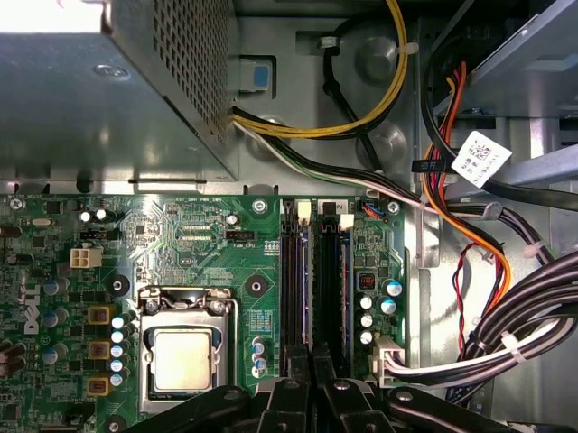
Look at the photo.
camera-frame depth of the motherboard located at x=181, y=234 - 194 millimeters
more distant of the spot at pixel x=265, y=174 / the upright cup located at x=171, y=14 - not visible
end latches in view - yes
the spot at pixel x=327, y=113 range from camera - 207 millimeters
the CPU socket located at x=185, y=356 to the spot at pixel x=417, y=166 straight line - 151 millimeters
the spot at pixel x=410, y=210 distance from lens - 199 millimeters
